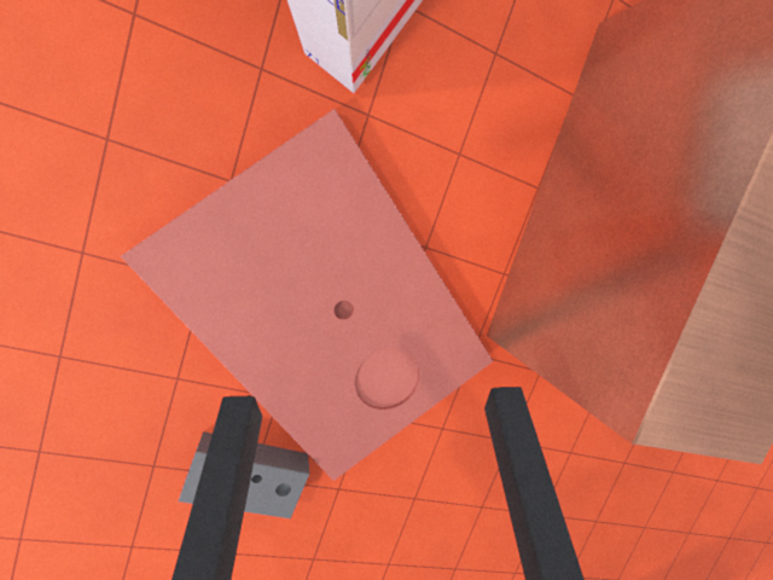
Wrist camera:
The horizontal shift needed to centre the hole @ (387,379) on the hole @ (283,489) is 8.7 centimetres.
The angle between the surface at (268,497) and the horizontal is 1°.
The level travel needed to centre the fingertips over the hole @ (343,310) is 1.0 centimetres.
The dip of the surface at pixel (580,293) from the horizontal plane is 90°.
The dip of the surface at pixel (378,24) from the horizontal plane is 75°.
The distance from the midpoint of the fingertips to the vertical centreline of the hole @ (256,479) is 11.2 centimetres.
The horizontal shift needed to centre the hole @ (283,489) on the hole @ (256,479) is 1.7 centimetres.
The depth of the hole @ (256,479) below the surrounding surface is 0.7 centimetres.
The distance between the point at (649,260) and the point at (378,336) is 13.7 centimetres.
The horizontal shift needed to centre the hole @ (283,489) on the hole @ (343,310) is 11.1 centimetres.
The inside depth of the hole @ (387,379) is 0.3 centimetres.
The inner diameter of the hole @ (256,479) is 0.6 centimetres.
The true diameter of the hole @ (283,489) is 0.9 centimetres.
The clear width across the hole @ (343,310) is 1.1 centimetres.
